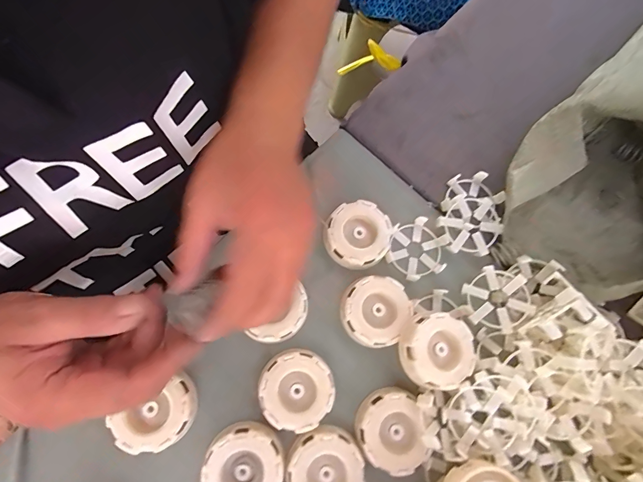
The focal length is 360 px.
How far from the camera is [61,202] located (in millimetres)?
221

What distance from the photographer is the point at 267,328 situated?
0.299m

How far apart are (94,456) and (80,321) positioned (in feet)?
0.525

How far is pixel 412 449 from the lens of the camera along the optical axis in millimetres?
284

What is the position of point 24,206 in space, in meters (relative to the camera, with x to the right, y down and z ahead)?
(-0.171, -0.020, 0.206)

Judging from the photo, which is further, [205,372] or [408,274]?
[408,274]

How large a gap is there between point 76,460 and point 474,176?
0.427 metres

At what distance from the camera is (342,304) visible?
12.46 inches

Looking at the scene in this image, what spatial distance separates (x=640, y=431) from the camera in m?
0.273

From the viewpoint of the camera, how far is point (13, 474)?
270 millimetres

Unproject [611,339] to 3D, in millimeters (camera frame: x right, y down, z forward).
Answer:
(227, 77, 279)

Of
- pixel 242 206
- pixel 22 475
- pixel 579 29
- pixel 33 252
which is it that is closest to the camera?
pixel 242 206

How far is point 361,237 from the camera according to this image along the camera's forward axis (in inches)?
13.10

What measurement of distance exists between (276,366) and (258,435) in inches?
2.07

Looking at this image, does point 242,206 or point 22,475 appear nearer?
point 242,206

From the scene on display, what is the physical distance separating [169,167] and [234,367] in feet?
0.567

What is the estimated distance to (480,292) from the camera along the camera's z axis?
32.2 cm

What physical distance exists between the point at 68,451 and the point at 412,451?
10.71 inches

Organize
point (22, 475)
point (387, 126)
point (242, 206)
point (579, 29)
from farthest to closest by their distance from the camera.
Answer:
point (579, 29) → point (387, 126) → point (22, 475) → point (242, 206)

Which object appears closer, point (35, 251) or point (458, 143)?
point (35, 251)

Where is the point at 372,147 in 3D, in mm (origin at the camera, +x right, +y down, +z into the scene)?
(53, -97, 370)

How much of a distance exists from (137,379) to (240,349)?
0.110m

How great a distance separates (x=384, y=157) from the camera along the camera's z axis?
14.50 inches
